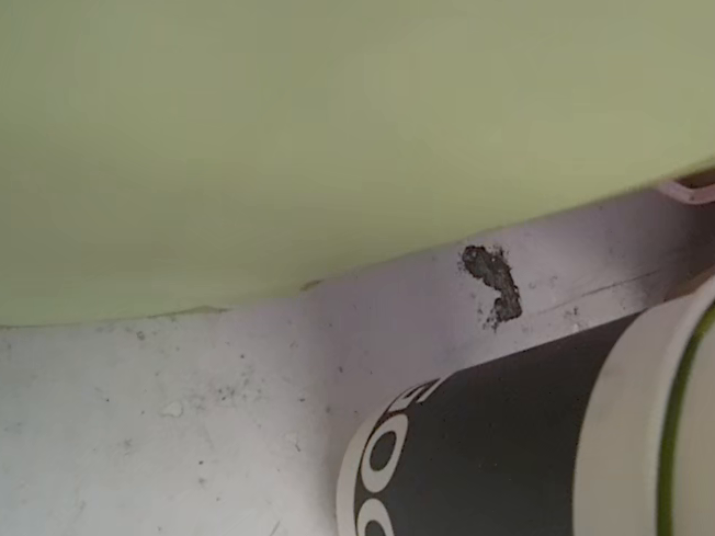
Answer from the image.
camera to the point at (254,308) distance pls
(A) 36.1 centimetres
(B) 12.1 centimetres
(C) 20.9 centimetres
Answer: C
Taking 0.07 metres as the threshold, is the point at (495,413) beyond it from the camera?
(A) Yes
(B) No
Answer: A
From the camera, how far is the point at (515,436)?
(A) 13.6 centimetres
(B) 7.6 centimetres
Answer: A
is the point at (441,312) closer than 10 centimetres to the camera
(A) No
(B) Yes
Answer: A
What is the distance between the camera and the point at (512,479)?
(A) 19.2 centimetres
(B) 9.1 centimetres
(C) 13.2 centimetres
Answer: C
